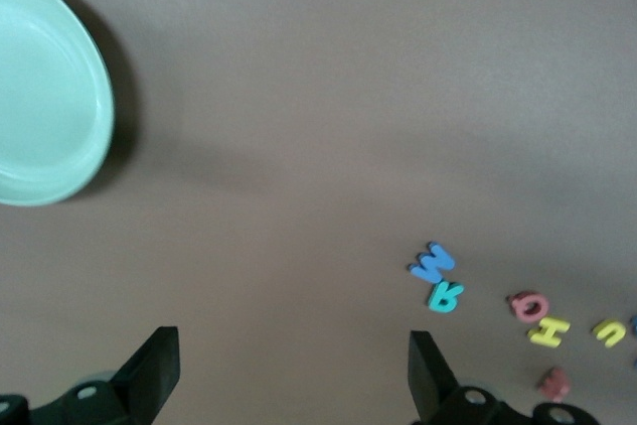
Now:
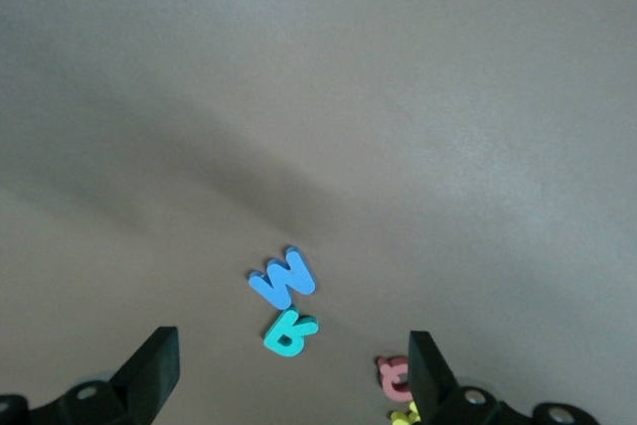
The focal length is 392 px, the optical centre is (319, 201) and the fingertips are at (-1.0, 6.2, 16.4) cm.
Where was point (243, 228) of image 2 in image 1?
[397, 239]
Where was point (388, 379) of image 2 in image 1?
[520, 308]
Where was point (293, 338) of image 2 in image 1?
[448, 299]
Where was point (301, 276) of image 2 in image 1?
[444, 258]
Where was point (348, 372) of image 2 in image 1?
[490, 311]
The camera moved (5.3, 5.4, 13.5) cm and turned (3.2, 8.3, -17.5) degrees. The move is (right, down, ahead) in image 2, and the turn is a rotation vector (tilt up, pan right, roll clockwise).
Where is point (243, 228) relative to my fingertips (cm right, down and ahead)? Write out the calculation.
In image 1: (397, 239)
Lens distortion: small
Without the rotation = (397, 239) rotated by (-3.2, -8.3, 17.5) degrees = (322, 273)
Disparity in x = 322 - 243 = 79 px
Pixels from centre = 322 - 319 = 3 px
Depth = (focal length · move right - pixels from centre · move ahead) / disparity = (392 · 5.3 - 3 · 13.5) / 79 = (2077.6 - 40.5) / 79 = 2037.1 / 79 = 25.8 cm
Right of the camera = (x - centre x) · depth / focal length = (243 - 319) · 25.8 / 392 = -5.0 cm
Down from the camera = (y - centre y) · depth / focal length = (228 - 201) · 25.8 / 392 = 1.8 cm
Offset = (right, down, depth) - fingertips = (-5.0, 1.8, 25.8) - (-1.0, 6.2, 16.4) = (-4.0, -4.4, 9.4) cm
Between the fingers? no
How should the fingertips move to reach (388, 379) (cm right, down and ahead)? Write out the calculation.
In image 1: (520, 308)
Lens distortion: small, but the shift is too small to rely on once the turn is undone
Depth by eye ≈ 27.4 cm
Right of the camera = (x - centre x) · depth / focal length = (388 - 319) · 27.4 / 392 = 4.8 cm
Down from the camera = (y - centre y) · depth / focal length = (379 - 201) · 27.4 / 392 = 12.4 cm
Offset = (right, down, depth) - fingertips = (4.8, 12.4, 27.4) - (-1.0, 6.2, 16.4) = (5.8, 6.2, 11.0) cm
Between the fingers? no
